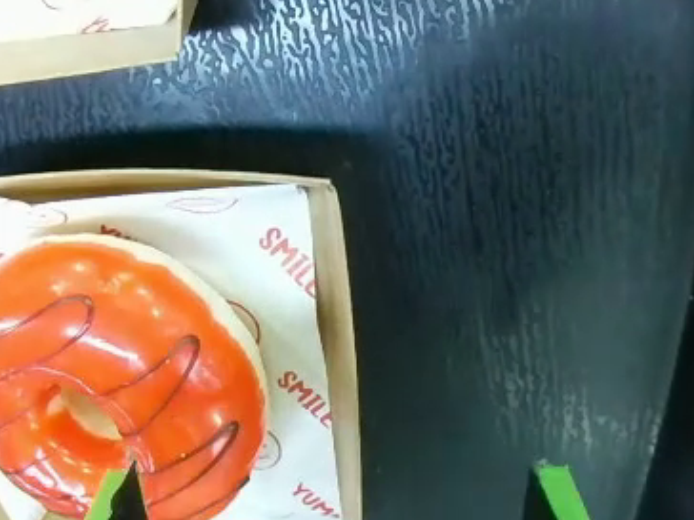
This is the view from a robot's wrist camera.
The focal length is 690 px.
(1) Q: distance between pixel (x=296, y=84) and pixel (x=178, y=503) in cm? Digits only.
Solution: 10.7
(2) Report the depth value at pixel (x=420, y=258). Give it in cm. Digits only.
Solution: 17.7
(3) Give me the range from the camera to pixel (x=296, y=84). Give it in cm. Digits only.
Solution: 16.2
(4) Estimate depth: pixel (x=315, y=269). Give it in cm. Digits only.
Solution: 15.8
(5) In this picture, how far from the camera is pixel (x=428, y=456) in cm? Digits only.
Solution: 20.3
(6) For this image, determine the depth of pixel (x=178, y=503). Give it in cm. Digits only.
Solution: 16.2
